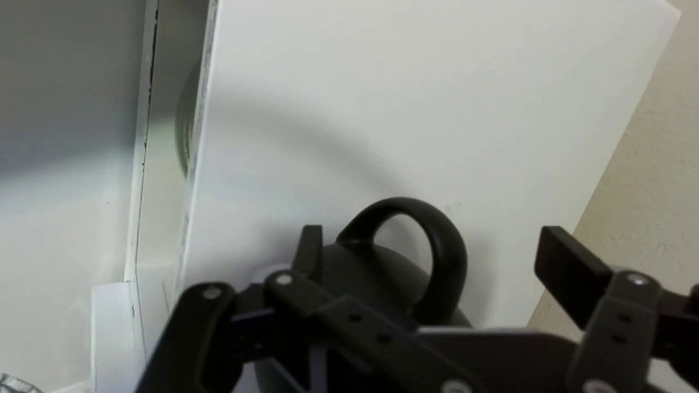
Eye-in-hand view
Question: What's the z-distance of the spot at pixel (631, 298) from the camera (mm)? No need to be exact. Number only.
Answer: 102

Question: Determine the distance from the spot at pixel (631, 298) to the spot at pixel (610, 188). (Unit: mm) No need to be exact. Number only.
Answer: 424

Question: Tell me which of the spot at pixel (661, 250) and the spot at pixel (519, 55) sits nearer to the lens.
Answer: spot at pixel (519, 55)

Question: Give me the range from the camera to the spot at pixel (251, 267). (Unit: mm) No need to be exact. Number only.
Answer: 227

Question: Depth of the spot at pixel (597, 75) from the viewer (mm)? No need to be exact. Number only.
Answer: 302

Question: Tell me the distance between the camera and the spot at pixel (610, 188). (Unit: mm) No need to be exact. Number only.
Answer: 460

Question: Guess how far the spot at pixel (124, 344) is from the lens. (Unit: mm) No need to be exact. Number only.
Answer: 414

